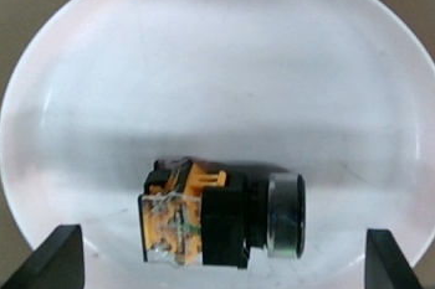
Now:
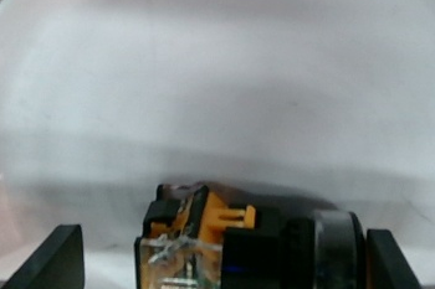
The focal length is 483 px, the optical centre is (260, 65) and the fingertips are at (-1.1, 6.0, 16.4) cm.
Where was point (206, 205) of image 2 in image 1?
[190, 172]
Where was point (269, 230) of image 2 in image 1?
[235, 187]
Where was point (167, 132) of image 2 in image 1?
[159, 119]
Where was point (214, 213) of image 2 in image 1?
[195, 178]
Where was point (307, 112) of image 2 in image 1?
[261, 100]
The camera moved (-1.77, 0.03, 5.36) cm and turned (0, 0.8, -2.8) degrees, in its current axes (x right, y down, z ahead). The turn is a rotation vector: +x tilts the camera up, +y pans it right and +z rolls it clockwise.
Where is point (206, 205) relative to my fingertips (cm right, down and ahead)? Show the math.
In image 1: (190, 172)
Lens distortion: small
Corrected for the turn = (190, 172) rotated by (0, -0.8, 2.8) degrees = (178, 169)
Shift in y = 169 − 205 = -36 px
Pixels from centre = 169 − 65 = 104 px
Depth = (focal length × move down − pixels from centre × move ahead) / shift = (483 × 0.03 − 104 × 5.36) / (-36) = (14.49 − 557.44) / (-36) = -542.95 / (-36) = 15.1 cm
Right of the camera = (x − centre x) × depth / focal length = (206 − 260) × 15.1 / 483 = -1.7 cm
Down from the camera = (y − centre y) × depth / focal length = (205 − 65) × 15.1 / 483 = 4.4 cm
Offset = (right, down, depth) − fingertips = (-1.7, 4.4, 15.1) − (-1.1, 6.0, 16.4) = (-0.6, -1.6, -1.3) cm
Between the fingers? maybe
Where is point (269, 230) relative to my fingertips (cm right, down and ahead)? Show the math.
In image 1: (235, 187)
Lens distortion: small
Corrected for the turn = (235, 187) rotated by (0, -0.8, 2.8) degrees = (222, 186)
Shift in x = 222 − 269 = -47 px
Pixels from centre = 222 − 260 = -38 px
Depth = (focal length × move right − pixels from centre × move ahead) / shift = (483 × (-1.77) − (-38) × 5.36) / (-47) = (-854.91 − (-203.68)) / (-47) = -651.23 / (-47) = 13.9 cm
Right of the camera = (x − centre x) × depth / focal length = (269 − 260) × 13.9 / 483 = 0.3 cm
Down from the camera = (y − centre y) × depth / focal length = (230 − 65) × 13.9 / 483 = 4.7 cm
Offset = (right, down, depth) − fingertips = (0.3, 4.7, 13.9) − (-1.1, 6.0, 16.4) = (1.4, -1.3, -2.5) cm
Between the fingers? maybe
